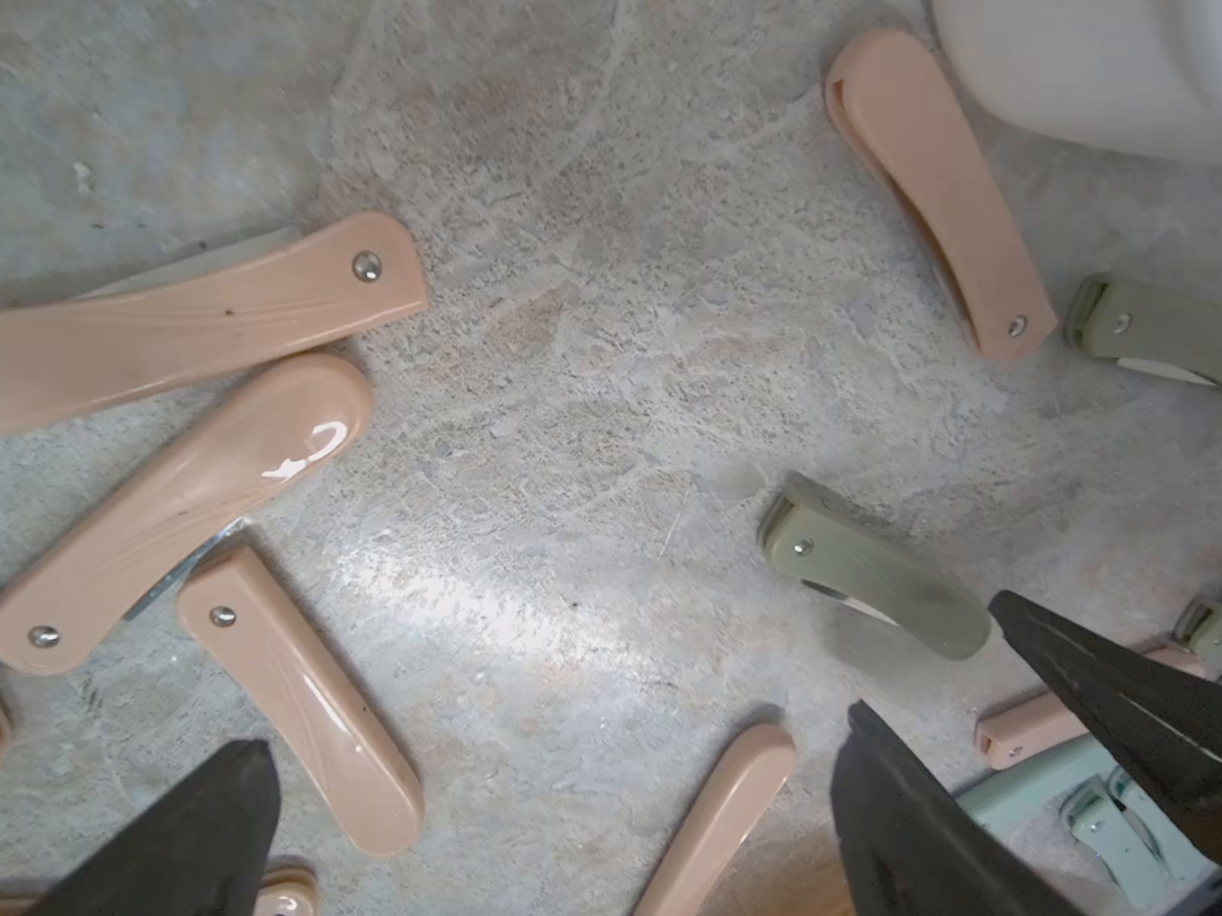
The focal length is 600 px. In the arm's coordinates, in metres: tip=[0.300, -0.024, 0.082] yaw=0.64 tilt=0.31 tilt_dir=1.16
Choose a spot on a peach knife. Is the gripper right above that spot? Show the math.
Peach knife: at (19, 369)
Where the gripper would land: (488, 536)
Gap right in the picture ≈ -0.087 m
Gap up in the picture ≈ 0.051 m
Picture right, in the arm's axes = (cos(yaw), sin(yaw)) = (cos(0.64), sin(0.64)) = (0.802, 0.597)
Picture up, in the arm's axes = (-sin(yaw), cos(yaw)) = (-0.597, 0.802)
Move = gap right × picture right + gap up × picture up = -0.087 × (0.802, 0.597) + 0.051 × (-0.597, 0.802) = (-0.100, -0.011) m
Goal = tip + move = (0.300, -0.024) + (-0.100, -0.011) = (0.200, -0.035) m
Length of the move = √((-0.100)² + (-0.011)²) = 0.101 m
Lined up (within 0.02 m)? 0.101 ≥ 0.02, so no
